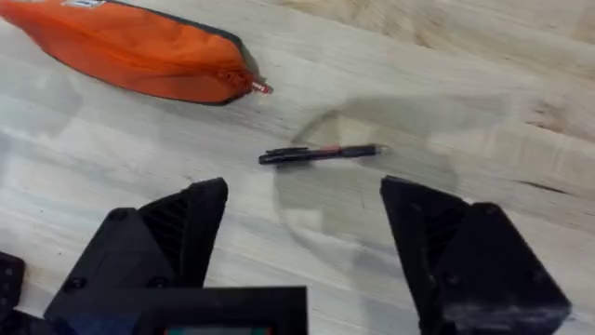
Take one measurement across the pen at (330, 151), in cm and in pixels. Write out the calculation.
Physical span ≈ 13.8 cm
Opposite edges: (258, 158), (384, 147)
Span in the image = sqrt((384 - 258)^2 + (158 - 147)^2) = 126 px
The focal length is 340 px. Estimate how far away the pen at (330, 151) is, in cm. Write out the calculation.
Depth = focal length * physical span / span in the image = 340 * 13.8 / 126 = 37.2 cm
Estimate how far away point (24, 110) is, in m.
0.405
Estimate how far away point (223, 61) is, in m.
0.314
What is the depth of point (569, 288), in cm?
36.7
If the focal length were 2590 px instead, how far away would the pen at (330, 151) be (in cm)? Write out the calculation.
Depth = focal length * physical span / span in the image = 2590 * 13.8 / 126 = 283.7 cm
